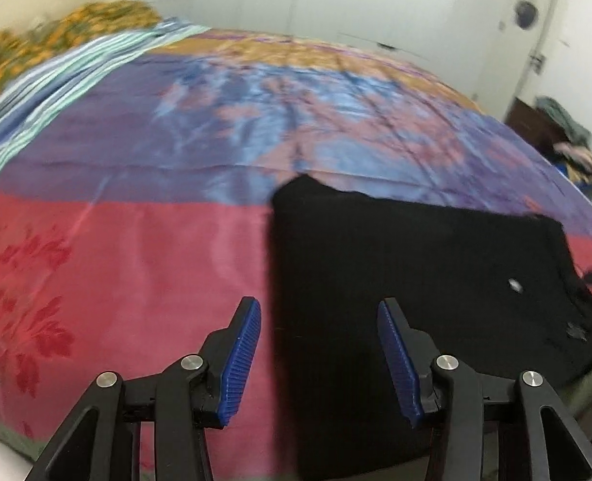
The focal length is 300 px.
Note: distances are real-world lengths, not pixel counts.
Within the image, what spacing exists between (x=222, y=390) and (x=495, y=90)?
11.089ft

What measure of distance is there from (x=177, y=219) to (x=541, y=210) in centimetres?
57.8

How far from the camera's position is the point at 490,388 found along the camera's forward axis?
6.4 cm

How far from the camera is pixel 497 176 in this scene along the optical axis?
464 millimetres

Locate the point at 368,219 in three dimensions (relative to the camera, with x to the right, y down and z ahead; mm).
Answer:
(61, -18, 248)

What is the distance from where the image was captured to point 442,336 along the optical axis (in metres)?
0.17

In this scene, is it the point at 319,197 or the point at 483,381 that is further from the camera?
the point at 319,197

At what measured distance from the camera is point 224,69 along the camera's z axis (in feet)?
2.10

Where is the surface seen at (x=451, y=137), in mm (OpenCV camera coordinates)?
(329, -219, 547)

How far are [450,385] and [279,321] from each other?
0.471ft

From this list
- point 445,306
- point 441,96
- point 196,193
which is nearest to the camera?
point 445,306

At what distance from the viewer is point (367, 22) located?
70.03 inches

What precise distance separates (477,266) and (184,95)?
529mm

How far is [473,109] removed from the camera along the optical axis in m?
0.85

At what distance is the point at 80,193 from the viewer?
26.2cm

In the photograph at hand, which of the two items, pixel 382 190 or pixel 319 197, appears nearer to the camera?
pixel 319 197

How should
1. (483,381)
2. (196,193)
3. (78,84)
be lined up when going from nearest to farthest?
1. (483,381)
2. (196,193)
3. (78,84)

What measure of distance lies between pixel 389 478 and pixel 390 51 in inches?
100.72

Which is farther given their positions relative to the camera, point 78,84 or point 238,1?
point 238,1

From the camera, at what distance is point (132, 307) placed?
0.18 meters

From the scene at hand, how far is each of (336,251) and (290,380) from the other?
0.10 meters

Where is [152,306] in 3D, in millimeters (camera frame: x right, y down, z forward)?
(-100, 46, 187)

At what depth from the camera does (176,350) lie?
0.17m
